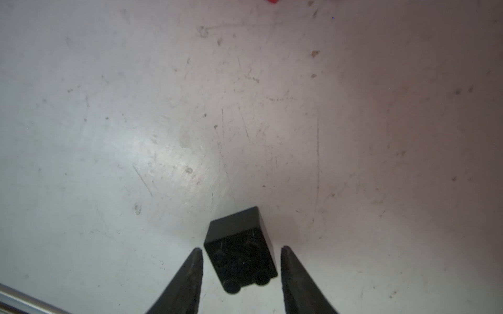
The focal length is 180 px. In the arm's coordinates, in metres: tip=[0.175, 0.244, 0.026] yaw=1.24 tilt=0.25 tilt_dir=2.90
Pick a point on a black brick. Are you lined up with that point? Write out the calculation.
Black brick: at (239, 236)
Going straight down, the gripper lands at: (244, 257)
Offset right in the picture: about -0.003 m
Offset up in the picture: about 0.014 m
Picture right, in the arm's axes = (cos(yaw), sin(yaw)) = (cos(1.24), sin(1.24)) = (0.325, 0.946)
Picture up, in the arm's axes = (-sin(yaw), cos(yaw)) = (-0.946, 0.325)
Move = offset right * picture right + offset up * picture up = -0.003 * (0.325, 0.946) + 0.014 * (-0.946, 0.325) = (-0.014, 0.002) m
Target = tip + move = (0.175, 0.244) + (-0.014, 0.002) = (0.161, 0.246) m
Distance to move = sqrt((-0.014)^2 + 0.002^2) = 0.014 m
Lined up (within 0.02 m)? 0.014 < 0.02, so yes
